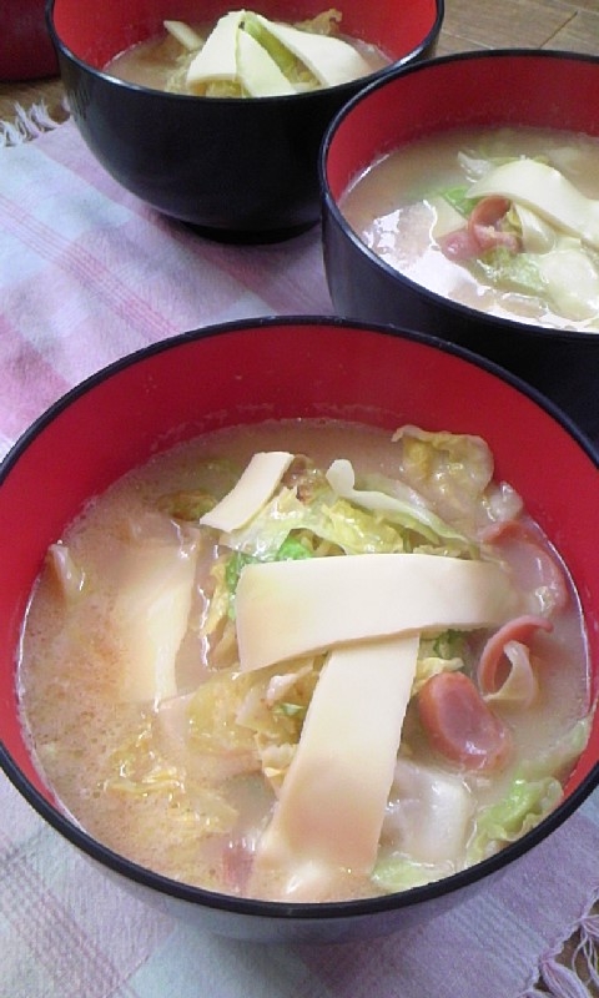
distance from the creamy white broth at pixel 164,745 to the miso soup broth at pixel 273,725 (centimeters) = 2.2
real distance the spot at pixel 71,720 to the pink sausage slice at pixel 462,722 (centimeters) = 7.4
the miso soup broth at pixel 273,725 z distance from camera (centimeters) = 28.3
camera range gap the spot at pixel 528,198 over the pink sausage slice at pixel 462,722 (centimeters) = 9.9
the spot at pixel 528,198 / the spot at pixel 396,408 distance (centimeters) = 8.3
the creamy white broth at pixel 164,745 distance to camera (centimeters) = 28.9
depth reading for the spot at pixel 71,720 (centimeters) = 29.2
